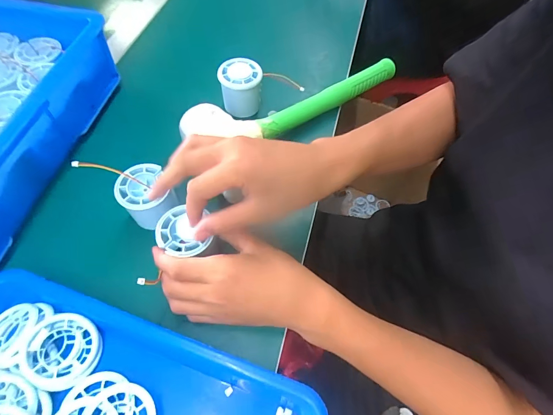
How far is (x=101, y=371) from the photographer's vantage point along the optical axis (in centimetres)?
29.0

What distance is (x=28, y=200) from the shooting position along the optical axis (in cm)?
37.5

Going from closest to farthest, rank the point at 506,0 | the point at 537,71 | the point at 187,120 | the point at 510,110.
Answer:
1. the point at 537,71
2. the point at 510,110
3. the point at 187,120
4. the point at 506,0

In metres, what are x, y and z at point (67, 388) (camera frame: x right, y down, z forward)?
(-0.177, 0.153, 0.279)

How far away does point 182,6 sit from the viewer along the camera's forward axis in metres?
0.632

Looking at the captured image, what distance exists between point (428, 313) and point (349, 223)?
24.3cm

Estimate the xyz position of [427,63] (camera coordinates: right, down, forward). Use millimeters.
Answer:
(397, -379, 856)

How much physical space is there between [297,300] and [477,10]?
2.859ft

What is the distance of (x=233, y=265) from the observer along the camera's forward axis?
0.284 m

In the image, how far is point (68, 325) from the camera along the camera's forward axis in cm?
29.8

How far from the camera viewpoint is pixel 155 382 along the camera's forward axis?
0.291m

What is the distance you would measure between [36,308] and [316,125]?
1.234 feet

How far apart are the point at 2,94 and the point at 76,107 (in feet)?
0.255

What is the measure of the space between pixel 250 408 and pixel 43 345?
0.191 meters

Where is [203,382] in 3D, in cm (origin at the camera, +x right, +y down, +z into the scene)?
(-6.5, 15.5, 29.1)

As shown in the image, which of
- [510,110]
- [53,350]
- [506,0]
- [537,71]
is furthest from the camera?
[506,0]

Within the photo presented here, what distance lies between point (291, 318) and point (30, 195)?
1.064 ft

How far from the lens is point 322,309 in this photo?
0.924ft

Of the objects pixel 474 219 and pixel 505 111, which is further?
pixel 474 219

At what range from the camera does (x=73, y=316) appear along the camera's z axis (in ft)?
0.984

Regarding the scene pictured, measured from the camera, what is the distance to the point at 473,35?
817 millimetres

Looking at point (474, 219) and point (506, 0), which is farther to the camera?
point (506, 0)

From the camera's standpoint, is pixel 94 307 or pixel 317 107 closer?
pixel 94 307
